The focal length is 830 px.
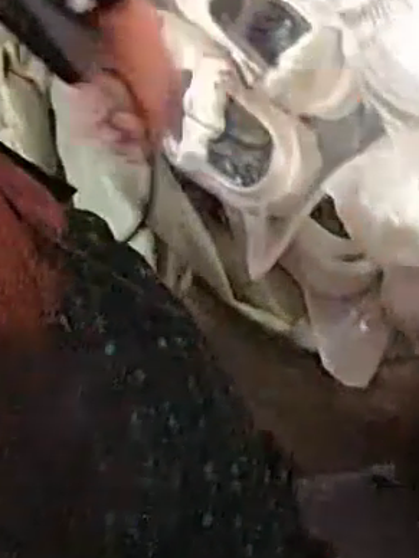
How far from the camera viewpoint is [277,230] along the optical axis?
761mm

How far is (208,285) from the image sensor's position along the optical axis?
779 mm

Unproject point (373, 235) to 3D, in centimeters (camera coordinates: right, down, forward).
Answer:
(14.0, -3.8, 69.6)

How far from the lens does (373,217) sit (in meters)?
0.683

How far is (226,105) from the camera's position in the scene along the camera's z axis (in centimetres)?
69.6

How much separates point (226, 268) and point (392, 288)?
0.508 ft

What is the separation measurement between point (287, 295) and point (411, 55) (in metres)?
0.263

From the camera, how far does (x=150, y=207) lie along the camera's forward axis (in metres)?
0.775

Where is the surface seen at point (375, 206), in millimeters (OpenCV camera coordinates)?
(137, -60, 674)

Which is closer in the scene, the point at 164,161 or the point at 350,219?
the point at 350,219

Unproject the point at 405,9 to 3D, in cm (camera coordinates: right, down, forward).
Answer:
(15.0, -20.7, 61.7)

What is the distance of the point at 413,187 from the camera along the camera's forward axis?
67.0cm

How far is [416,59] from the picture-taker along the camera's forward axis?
0.636 m

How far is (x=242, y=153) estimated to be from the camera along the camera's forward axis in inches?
28.26

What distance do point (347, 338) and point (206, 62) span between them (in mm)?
286

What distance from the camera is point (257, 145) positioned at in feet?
2.370

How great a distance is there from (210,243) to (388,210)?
0.179m

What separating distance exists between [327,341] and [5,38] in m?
0.673

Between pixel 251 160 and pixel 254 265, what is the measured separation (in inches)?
3.73
